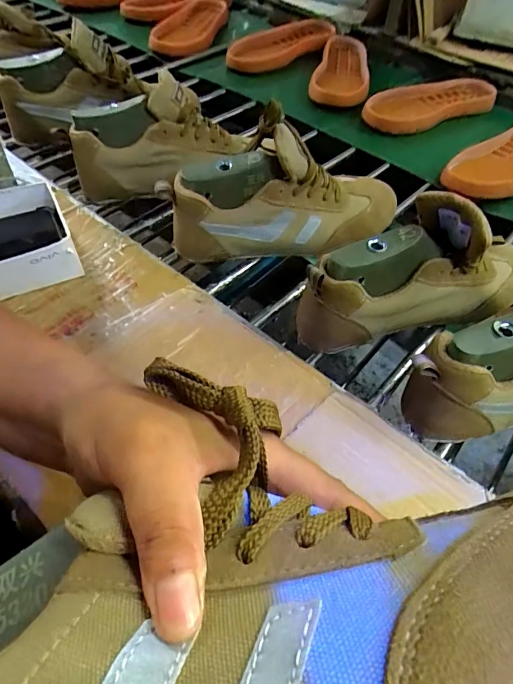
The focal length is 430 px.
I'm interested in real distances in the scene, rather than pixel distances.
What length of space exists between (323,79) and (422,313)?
0.627 m

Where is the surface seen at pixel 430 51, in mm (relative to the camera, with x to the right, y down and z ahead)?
(379, -631, 936)

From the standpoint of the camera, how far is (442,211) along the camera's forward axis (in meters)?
0.396

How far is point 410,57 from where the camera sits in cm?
94.7

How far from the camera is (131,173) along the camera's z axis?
1.773 feet

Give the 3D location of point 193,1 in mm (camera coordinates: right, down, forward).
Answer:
(-156, -847, 1071)

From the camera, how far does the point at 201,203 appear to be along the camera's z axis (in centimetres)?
44.6

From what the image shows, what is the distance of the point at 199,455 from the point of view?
0.166 meters

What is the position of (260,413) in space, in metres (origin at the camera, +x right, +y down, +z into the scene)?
(0.002, 0.029, 0.177)

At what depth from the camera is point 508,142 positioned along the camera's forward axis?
0.719 m

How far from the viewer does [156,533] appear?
0.131m

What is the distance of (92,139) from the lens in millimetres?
510

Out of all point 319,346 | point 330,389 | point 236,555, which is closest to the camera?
point 236,555

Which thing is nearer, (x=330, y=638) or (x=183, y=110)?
(x=330, y=638)

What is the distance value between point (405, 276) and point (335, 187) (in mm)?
171

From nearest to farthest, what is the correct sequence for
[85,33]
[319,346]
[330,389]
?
[330,389]
[319,346]
[85,33]

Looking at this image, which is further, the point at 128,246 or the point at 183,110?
the point at 183,110

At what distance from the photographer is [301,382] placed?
0.377 metres

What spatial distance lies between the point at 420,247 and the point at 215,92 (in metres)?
0.612

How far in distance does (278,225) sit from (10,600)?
1.371 feet

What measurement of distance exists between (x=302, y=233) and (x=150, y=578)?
0.432 m

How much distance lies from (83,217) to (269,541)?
46.7 cm

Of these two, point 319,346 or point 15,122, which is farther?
point 15,122
